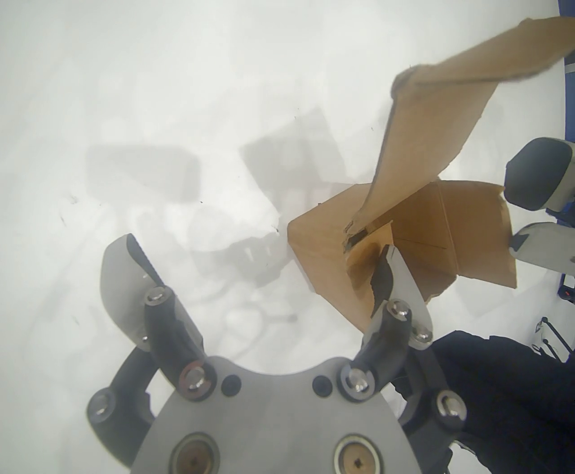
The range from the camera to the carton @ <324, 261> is 140 mm.
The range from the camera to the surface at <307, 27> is 165 mm.
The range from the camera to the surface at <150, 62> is 138 mm.
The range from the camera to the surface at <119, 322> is 76 mm.
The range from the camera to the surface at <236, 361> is 197 mm.
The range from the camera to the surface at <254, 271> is 187 mm.
